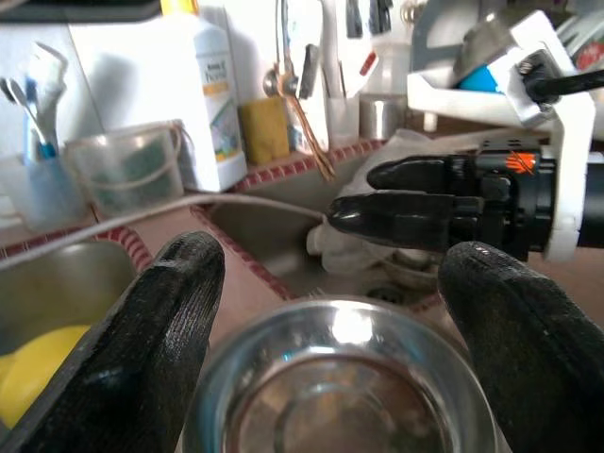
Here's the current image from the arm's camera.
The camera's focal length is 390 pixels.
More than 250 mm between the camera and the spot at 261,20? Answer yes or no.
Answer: Yes.
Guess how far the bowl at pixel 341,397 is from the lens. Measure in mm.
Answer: 205 mm.
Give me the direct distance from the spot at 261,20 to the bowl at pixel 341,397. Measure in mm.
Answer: 524 mm.
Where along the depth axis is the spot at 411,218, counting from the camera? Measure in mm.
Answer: 193 mm.
